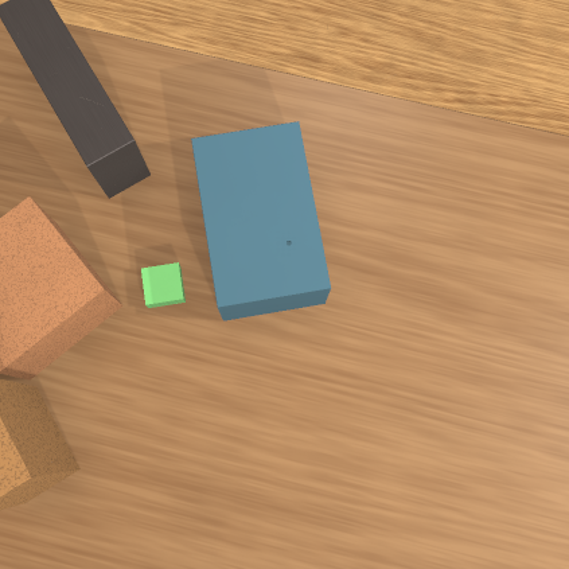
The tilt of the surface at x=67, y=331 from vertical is 0°.
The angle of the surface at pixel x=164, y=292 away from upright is 90°.
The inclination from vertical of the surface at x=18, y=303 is 90°.
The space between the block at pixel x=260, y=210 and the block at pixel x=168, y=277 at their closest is 0.030m.
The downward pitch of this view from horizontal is 79°.
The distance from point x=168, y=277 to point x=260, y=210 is 0.108m.
